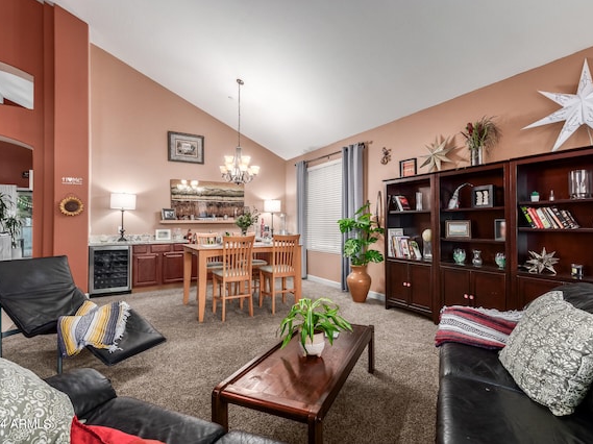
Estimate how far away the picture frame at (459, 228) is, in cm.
343.5
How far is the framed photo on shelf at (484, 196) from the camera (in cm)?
320.5
